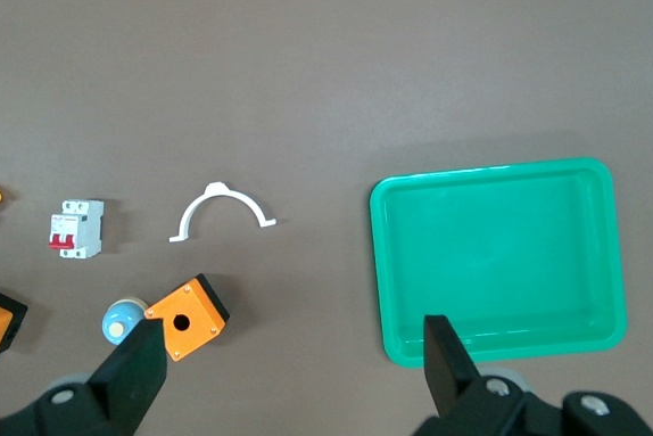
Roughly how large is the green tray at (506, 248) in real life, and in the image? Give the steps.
Actual size: about 32.9 cm
Edge pixels: (376, 274), (617, 251)
Apparent size = sqrt((617 - 376)^2 + (274 - 251)^2) = 242 px
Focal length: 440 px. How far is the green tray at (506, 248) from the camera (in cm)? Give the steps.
Distance = focal length * actual size / apparent size = 440 * 32.9 / 242 = 59.8 cm
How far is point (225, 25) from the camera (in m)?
0.64
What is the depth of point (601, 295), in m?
0.61
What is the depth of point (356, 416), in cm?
62.8
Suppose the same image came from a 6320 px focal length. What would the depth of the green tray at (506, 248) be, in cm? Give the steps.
Distance = focal length * actual size / apparent size = 6320 * 32.9 / 242 = 859.2 cm
